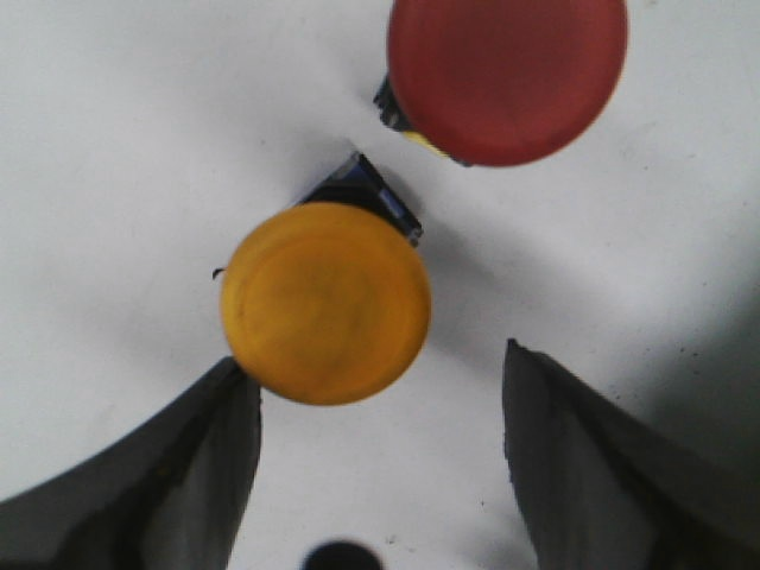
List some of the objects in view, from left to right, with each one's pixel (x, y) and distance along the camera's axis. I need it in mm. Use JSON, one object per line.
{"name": "orange button", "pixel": [322, 303], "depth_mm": 102}
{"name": "red button", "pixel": [487, 82], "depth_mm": 94}

